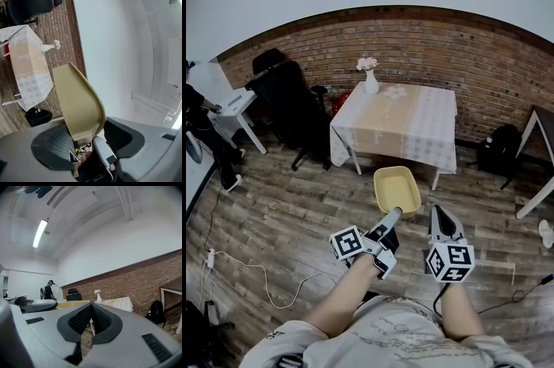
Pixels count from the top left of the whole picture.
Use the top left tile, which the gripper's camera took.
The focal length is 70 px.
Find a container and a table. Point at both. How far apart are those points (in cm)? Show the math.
Container: at (77, 103), depth ≈ 8.7 cm
Table: at (28, 66), depth ≈ 55.2 cm
Difference in the image plane ≈ 58.1 cm
Depth difference = 55.2 - 8.7 = 46.5 cm
Straight-line distance = √(difference in the image plane² + depth difference²) = √(58.1² + 46.5²) = 74.4 cm
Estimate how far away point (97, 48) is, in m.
1.336
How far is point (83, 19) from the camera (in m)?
1.091
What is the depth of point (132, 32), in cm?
146.6
